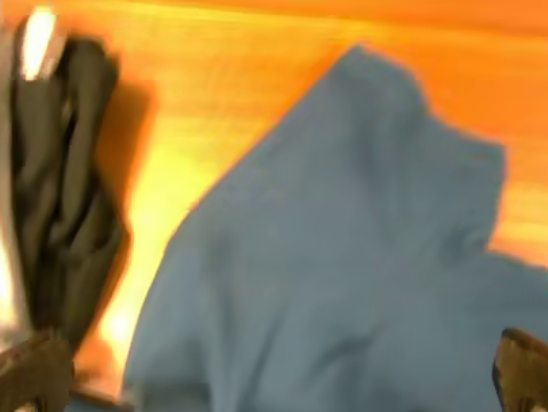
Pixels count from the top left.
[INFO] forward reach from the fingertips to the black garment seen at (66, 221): 16.7cm
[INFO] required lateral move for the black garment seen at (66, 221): left
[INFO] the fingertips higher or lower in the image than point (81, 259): lower
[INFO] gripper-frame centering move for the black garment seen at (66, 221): left 13.7cm; down 6.3cm
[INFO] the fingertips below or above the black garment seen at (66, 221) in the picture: below
